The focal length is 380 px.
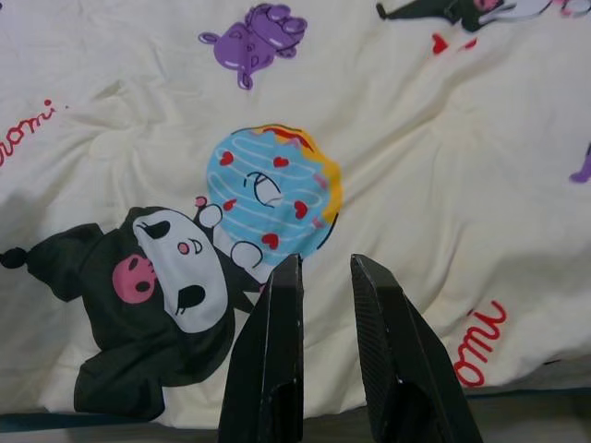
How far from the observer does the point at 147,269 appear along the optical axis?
28.7 centimetres

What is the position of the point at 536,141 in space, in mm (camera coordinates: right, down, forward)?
(184, -58, 287)

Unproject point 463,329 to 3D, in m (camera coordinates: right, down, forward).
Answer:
(0.119, 0.080, 0.267)

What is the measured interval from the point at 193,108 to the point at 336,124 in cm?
13.7

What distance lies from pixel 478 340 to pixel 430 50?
0.260m

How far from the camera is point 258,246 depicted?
286mm

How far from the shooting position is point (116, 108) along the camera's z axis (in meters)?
0.363

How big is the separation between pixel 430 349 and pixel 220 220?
0.780 ft

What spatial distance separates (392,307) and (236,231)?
0.219m

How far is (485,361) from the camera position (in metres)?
0.264

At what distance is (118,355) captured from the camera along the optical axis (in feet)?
0.882

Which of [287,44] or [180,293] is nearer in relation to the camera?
[180,293]

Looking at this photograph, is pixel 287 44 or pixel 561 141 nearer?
pixel 561 141

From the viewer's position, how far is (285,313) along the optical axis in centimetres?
8.0

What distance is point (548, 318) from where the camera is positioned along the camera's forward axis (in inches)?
10.28

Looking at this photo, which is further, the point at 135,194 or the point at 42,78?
the point at 42,78

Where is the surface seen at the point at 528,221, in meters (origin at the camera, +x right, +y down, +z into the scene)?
(0.166, 0.003, 0.267)

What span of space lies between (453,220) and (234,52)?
277 millimetres

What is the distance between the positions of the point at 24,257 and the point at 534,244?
0.379 metres

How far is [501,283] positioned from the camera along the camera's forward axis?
0.264 meters

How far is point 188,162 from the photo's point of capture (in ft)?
1.058
